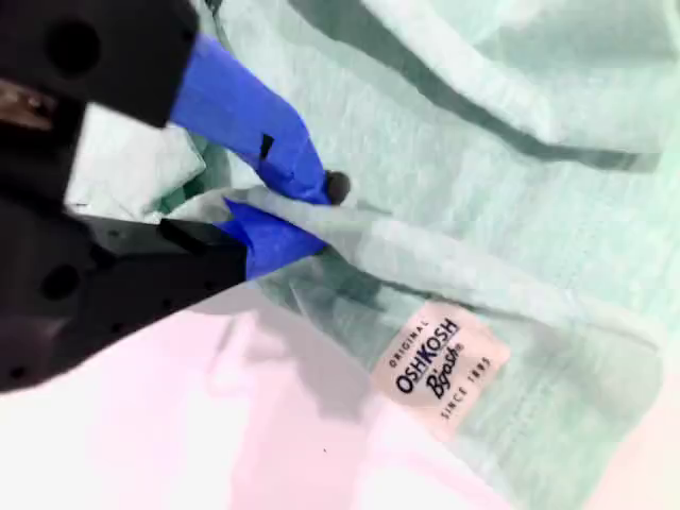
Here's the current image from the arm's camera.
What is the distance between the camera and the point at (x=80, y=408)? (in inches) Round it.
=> About 9 in
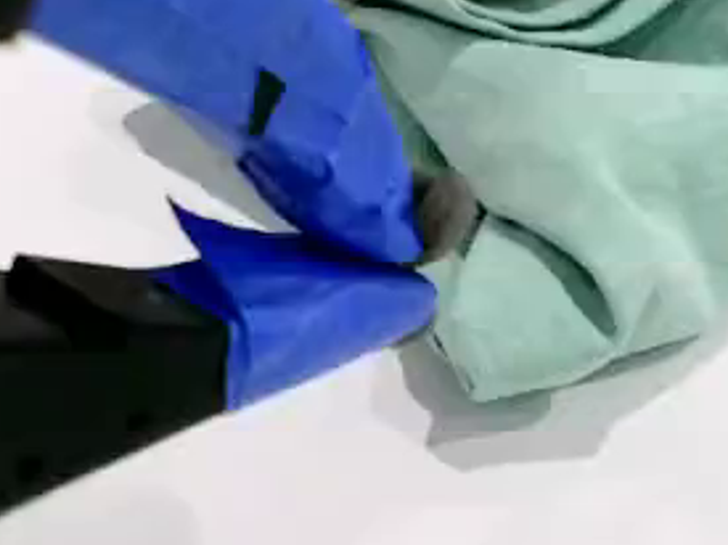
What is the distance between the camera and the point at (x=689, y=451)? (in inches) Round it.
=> About 7 in
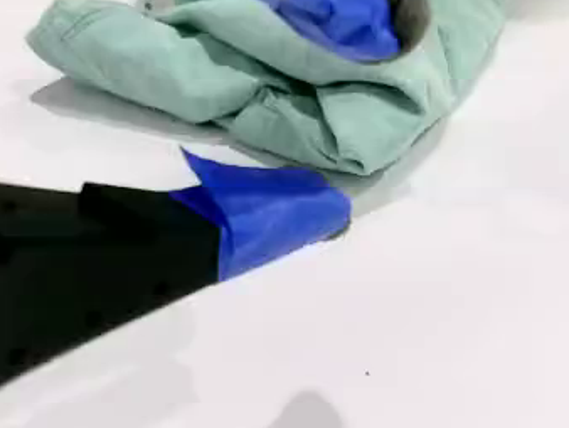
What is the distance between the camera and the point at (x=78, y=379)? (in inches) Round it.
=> About 7 in
